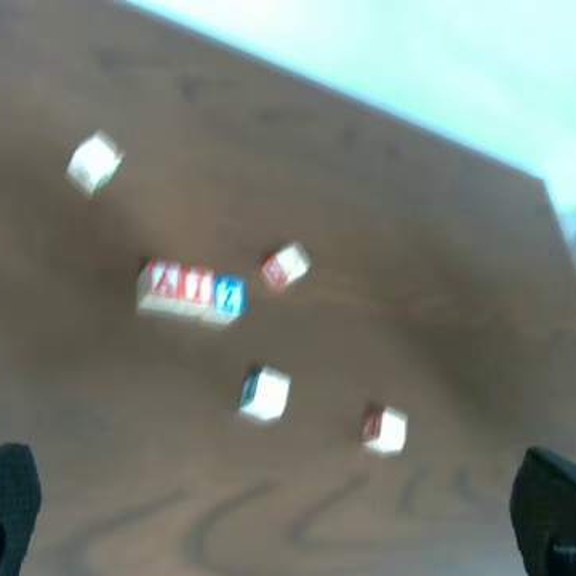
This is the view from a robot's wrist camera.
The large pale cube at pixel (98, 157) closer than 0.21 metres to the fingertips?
No.
